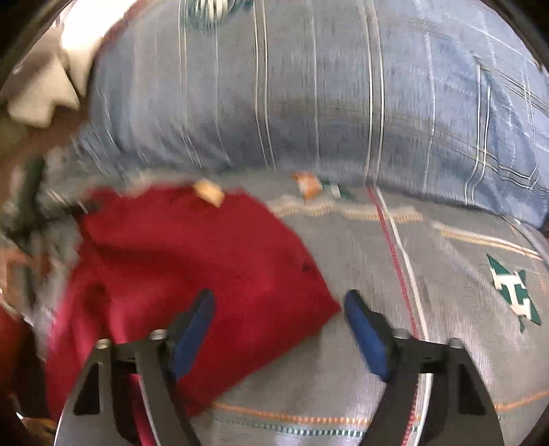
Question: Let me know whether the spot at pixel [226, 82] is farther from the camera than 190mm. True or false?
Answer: true

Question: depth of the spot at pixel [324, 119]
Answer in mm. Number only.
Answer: 243

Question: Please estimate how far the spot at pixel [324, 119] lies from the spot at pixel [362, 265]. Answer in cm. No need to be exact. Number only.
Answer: 19

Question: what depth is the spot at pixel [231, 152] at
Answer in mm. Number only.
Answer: 322

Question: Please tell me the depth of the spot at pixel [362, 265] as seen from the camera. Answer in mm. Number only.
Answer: 193

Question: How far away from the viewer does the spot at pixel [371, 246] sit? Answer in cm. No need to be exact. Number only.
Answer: 21

